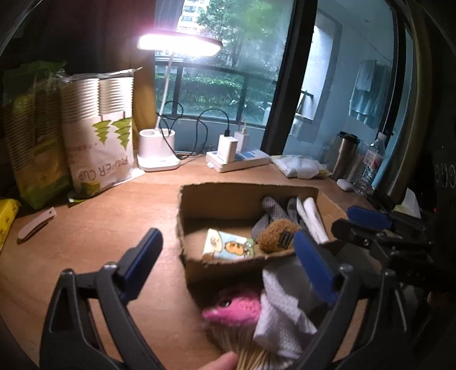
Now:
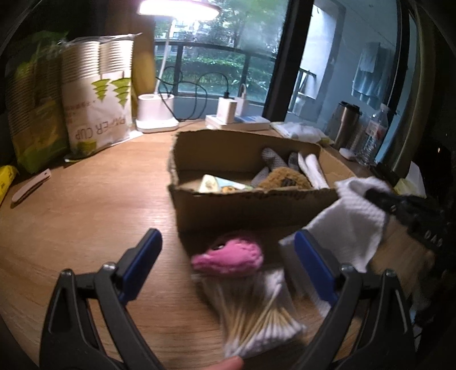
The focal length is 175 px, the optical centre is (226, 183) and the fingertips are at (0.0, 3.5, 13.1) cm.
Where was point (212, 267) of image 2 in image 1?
[220, 321]
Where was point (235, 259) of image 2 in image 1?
[239, 317]
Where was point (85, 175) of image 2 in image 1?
[91, 219]
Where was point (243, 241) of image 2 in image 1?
[246, 298]
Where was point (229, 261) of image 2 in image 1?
[234, 318]
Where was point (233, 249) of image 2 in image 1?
[238, 308]
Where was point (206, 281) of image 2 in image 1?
[214, 328]
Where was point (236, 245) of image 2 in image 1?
[240, 304]
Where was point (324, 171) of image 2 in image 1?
[321, 213]
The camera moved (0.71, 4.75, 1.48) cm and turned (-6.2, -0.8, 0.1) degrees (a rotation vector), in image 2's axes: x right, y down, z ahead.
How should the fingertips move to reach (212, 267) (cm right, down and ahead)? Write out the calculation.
Same point in image 1: (220, 321)
Lens distortion: too large to triangulate
Estimated depth ≈ 11.7 cm
Right of the camera ≈ -1.0 cm
Down from the camera ≈ 6.1 cm
From the fingertips = (right, down, depth) − fingertips = (-1.0, 6.1, 11.7) − (0.0, 3.5, 13.1) = (-1.0, 2.6, -1.4) cm
Between the fingers? no
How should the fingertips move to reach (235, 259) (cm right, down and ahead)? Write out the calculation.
Same point in image 1: (239, 317)
Lens distortion: too large to triangulate
Estimated depth ≈ 11.2 cm
Right of the camera ≈ 0.6 cm
Down from the camera ≈ 5.2 cm
From the fingertips = (right, down, depth) − fingertips = (0.6, 5.2, 11.2) − (0.0, 3.5, 13.1) = (0.6, 1.7, -1.9) cm
Between the fingers? maybe
